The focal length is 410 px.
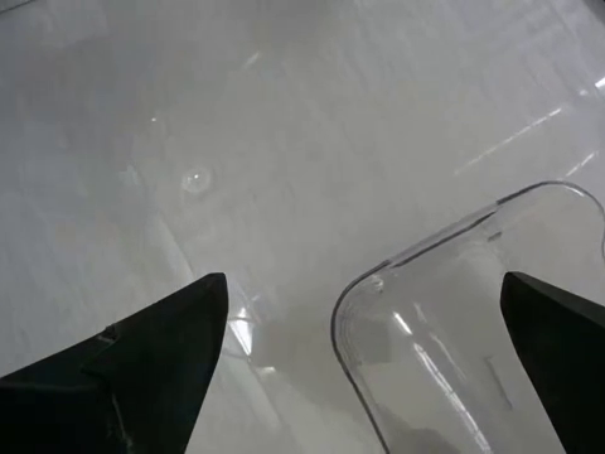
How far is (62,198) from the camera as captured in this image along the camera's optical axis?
0.34 meters

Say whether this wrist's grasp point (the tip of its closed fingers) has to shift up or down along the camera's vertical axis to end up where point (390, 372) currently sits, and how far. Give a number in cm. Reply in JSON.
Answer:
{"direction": "down", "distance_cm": 9.1}

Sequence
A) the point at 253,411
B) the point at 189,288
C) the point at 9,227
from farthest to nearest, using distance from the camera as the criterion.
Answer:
the point at 9,227, the point at 253,411, the point at 189,288

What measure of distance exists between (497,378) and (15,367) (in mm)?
356

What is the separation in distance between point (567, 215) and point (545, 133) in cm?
7.5

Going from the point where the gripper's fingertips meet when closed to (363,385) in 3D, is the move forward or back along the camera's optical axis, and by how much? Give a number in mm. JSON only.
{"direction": "forward", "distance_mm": 192}

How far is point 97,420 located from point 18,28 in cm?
43.2

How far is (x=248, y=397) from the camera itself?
30.2 cm

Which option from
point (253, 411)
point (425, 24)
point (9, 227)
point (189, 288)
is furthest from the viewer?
point (425, 24)

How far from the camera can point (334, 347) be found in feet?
1.01

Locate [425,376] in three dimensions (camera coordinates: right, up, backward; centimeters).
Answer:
(9.3, -11.2, -30.0)

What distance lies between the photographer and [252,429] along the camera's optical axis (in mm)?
297

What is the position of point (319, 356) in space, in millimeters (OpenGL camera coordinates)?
(13, -97, -306)

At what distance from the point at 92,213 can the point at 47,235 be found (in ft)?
0.12

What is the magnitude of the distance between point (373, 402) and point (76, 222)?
0.27 meters

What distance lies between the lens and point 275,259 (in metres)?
0.32

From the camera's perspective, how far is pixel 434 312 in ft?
1.02

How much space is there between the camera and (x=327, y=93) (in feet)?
1.16

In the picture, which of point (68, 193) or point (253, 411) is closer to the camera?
point (253, 411)

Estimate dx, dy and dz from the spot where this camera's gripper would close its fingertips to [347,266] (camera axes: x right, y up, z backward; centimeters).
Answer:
(1.6, -1.3, -21.1)

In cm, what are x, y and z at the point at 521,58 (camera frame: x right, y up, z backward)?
(20.0, 15.4, -35.5)

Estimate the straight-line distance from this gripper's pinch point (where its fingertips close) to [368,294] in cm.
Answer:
21.2

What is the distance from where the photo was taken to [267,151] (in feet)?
1.12

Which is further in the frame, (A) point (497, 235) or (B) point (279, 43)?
(B) point (279, 43)

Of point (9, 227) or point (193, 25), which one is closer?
point (9, 227)

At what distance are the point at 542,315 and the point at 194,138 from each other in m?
0.31

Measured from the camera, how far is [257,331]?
312 millimetres
